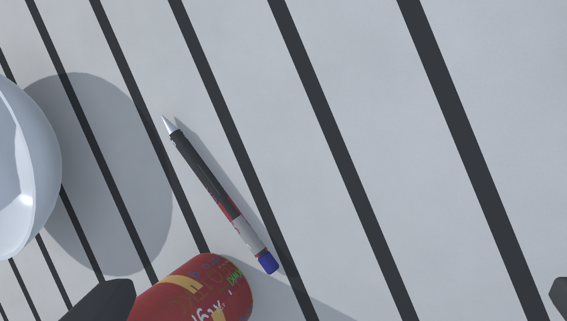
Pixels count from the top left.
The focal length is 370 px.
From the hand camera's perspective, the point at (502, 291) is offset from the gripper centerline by 69 millimetres down.
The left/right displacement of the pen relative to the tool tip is 51 millimetres left.
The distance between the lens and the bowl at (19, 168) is 298 millimetres.
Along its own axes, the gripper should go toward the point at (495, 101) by 75 millimetres right and 13 millimetres up.
